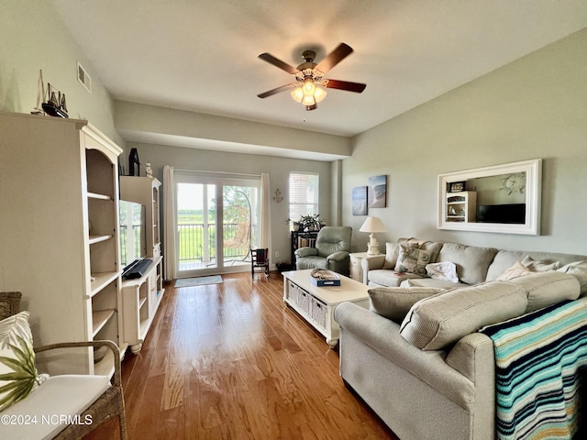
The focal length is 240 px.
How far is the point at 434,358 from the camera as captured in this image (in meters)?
1.04

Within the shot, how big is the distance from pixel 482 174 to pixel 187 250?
488cm

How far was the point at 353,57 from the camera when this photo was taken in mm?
2469

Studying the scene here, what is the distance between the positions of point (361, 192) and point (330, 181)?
1.11 metres

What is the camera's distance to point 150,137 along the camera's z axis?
389 cm

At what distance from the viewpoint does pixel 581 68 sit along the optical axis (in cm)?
213

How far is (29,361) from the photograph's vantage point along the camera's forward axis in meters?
1.05

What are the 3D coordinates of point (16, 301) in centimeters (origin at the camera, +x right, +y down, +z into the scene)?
(-140, 41, 119)

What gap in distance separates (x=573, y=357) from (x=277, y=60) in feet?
9.05

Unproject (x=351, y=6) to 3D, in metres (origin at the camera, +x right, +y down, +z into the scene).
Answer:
(0.45, -1.66, 1.85)

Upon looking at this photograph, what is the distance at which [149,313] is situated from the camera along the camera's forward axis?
2588 mm

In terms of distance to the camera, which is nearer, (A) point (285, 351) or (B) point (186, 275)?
(A) point (285, 351)

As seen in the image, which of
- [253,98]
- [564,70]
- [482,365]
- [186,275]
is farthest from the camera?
[186,275]

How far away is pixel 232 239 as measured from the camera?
16.4 feet

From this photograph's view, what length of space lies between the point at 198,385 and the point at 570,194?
3.67 m

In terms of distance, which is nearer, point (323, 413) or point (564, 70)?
point (323, 413)

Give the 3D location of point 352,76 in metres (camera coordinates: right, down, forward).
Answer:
(0.71, -1.72, 2.84)

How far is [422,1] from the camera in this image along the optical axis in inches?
70.6

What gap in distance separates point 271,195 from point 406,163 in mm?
2715

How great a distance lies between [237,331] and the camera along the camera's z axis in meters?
2.56

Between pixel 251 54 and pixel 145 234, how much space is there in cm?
261

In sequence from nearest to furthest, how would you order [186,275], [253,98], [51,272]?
[51,272]
[253,98]
[186,275]
